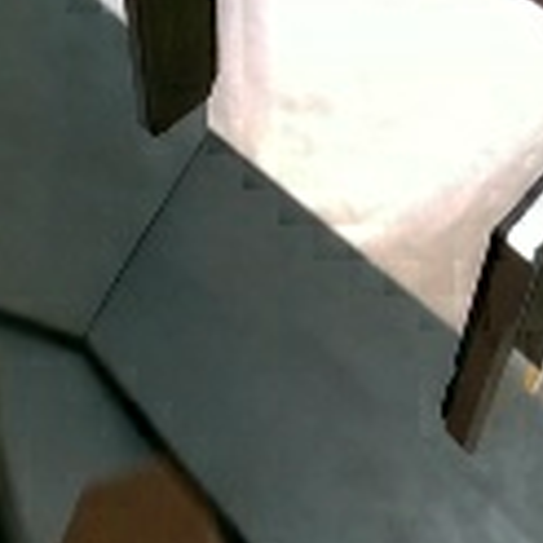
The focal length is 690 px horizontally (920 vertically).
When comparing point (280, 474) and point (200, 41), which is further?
point (280, 474)

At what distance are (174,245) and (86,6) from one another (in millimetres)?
144

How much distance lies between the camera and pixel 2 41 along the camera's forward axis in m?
0.446

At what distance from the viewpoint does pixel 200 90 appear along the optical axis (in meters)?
0.167

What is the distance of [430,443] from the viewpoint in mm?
413

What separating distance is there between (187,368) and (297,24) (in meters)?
0.399

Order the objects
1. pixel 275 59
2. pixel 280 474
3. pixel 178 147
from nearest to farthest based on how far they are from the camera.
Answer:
pixel 280 474 → pixel 178 147 → pixel 275 59

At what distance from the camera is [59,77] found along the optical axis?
48.4 cm

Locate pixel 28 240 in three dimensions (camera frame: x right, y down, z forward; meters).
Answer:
(-0.153, -0.014, 0.438)

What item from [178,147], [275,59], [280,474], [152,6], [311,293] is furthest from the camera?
[275,59]

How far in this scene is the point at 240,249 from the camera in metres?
0.523

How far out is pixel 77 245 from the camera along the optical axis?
1.550 feet

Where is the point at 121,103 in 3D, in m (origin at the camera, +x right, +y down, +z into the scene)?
(-0.114, -0.094, 0.535)

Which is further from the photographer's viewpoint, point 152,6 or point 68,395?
point 68,395

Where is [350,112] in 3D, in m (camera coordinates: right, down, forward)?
(0.077, -0.114, 0.689)

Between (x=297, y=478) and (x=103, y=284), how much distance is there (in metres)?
0.183

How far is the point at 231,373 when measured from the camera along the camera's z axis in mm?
447

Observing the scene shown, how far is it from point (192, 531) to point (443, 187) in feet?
1.723

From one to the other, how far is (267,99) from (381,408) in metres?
0.378

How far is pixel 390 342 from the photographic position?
0.467 meters

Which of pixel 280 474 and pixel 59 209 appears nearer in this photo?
pixel 280 474

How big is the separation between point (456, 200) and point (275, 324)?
220 millimetres

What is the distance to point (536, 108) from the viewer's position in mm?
600
